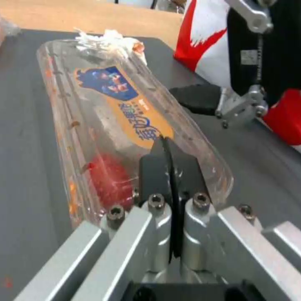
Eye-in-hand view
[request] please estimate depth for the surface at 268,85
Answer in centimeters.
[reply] Somewhere near 14.7 cm.
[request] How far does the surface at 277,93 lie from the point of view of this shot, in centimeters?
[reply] Depth: 14.6 cm.
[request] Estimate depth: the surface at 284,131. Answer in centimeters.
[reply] About 24.9 cm from the camera.
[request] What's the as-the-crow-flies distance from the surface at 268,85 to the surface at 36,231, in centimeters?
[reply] Roughly 17.2 cm in a straight line.
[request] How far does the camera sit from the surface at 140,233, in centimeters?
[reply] Around 7.9 cm.
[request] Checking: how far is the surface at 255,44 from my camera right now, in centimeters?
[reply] Its depth is about 13.4 cm.
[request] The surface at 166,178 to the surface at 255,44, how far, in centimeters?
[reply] Best guess: 9.2 cm.
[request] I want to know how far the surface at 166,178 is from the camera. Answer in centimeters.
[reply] The surface at 166,178 sits about 10.9 cm away.
